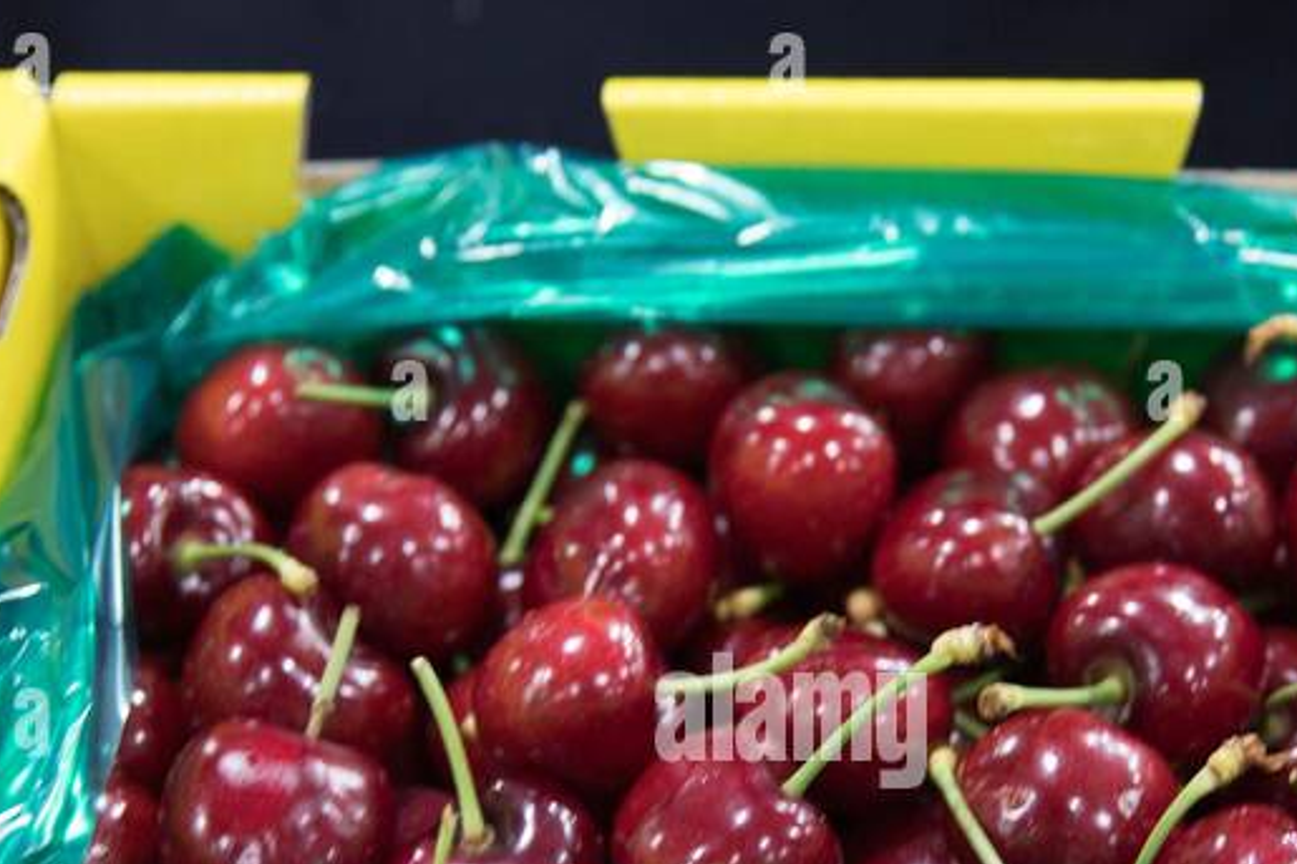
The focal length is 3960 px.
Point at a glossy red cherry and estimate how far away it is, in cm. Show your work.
Location: (1152, 658)
Edges: (985, 691), (1260, 666)
Size in pixels = sqrt((1260 - 985)^2 + (691 - 666)^2) = 276 px
Physical size: about 3.8 cm
Depth = focal length * physical size / size in pixels = 3960 * 3.8 / 276 = 54.5 cm
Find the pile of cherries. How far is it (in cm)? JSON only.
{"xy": [933, 661], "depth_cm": 52.9}
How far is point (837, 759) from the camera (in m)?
0.53
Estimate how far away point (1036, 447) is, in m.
0.56
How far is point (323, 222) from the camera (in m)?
0.58
